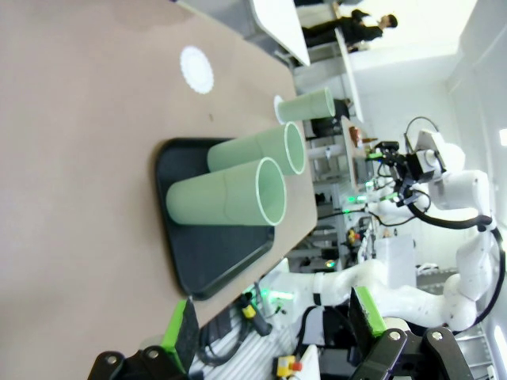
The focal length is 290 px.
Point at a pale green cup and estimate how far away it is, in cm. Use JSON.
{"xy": [245, 194], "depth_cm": 33.1}
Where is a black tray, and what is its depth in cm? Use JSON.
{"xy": [210, 255], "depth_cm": 49.0}
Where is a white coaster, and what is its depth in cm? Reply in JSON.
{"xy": [196, 67], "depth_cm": 51.0}
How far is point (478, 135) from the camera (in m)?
3.316
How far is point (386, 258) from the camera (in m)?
2.166
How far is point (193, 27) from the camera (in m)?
0.513
